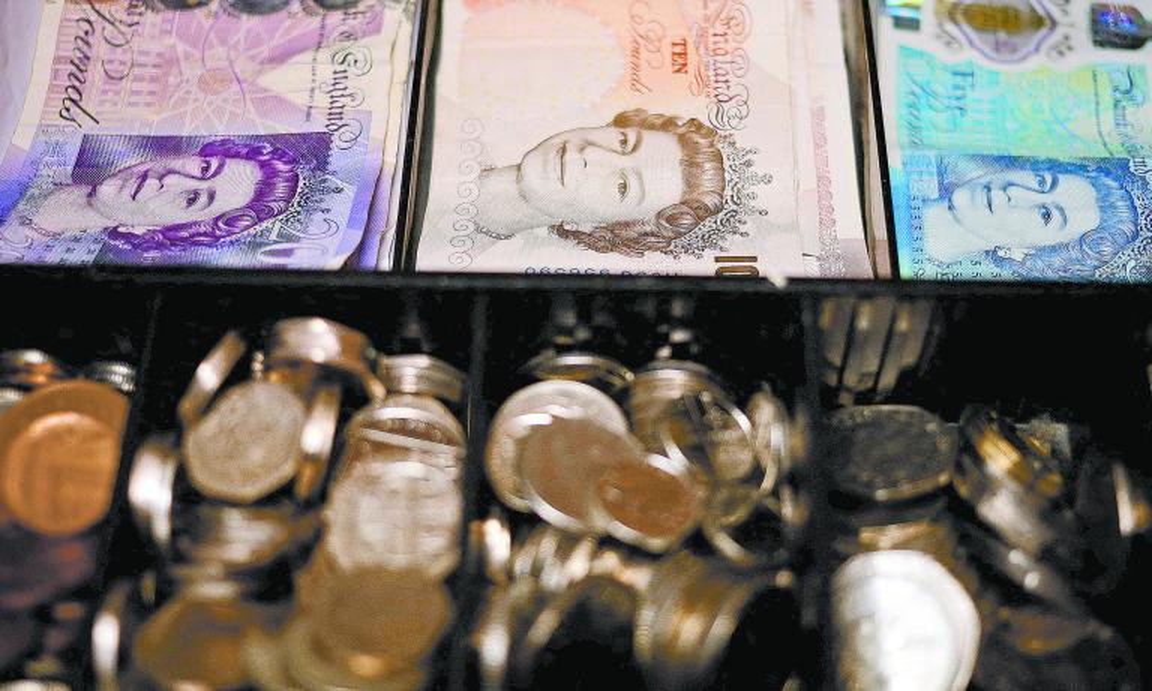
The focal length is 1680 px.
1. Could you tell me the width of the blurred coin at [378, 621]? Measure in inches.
0.9
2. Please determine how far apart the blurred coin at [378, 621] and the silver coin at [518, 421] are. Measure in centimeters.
4.1
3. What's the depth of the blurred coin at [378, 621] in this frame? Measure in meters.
0.270
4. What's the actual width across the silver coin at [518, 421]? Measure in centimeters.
2.3
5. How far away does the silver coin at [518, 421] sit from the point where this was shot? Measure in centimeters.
28.6
